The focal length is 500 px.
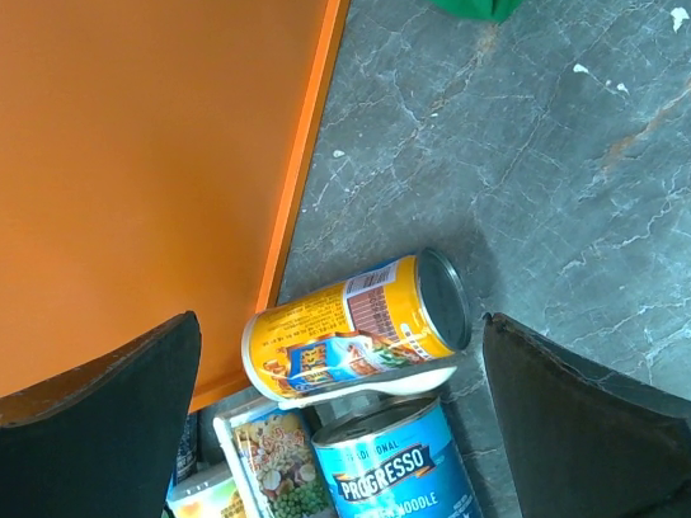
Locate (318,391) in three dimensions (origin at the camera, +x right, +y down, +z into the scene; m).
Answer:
(-0.018, 0.087, 0.321)

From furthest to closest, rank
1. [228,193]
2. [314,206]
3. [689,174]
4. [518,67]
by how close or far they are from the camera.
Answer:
[314,206] → [228,193] → [518,67] → [689,174]

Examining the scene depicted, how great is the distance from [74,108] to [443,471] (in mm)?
265

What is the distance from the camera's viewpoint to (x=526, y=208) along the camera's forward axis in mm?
293

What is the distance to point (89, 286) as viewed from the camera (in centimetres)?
26.1

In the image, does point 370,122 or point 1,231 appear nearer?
point 1,231

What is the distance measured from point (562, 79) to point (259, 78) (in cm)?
17.9

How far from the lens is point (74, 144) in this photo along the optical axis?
0.234 m

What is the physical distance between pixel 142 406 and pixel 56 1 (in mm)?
186

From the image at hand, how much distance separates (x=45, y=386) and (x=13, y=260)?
0.169 meters

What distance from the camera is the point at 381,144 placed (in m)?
0.339

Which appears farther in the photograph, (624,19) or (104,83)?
(624,19)

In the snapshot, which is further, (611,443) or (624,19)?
(624,19)

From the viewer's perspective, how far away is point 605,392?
0.281 feet

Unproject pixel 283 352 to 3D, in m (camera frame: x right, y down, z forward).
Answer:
(-0.040, 0.060, 0.319)

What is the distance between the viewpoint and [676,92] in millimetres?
250

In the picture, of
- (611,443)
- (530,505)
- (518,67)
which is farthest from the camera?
(518,67)

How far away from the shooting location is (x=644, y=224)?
0.262 m

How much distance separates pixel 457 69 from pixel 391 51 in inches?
1.92

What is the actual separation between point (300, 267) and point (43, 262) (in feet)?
0.601

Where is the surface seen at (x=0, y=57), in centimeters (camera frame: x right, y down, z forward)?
(-13.8, -8.0, 19.9)

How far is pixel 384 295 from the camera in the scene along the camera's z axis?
0.278 m

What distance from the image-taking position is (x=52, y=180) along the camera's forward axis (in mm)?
231
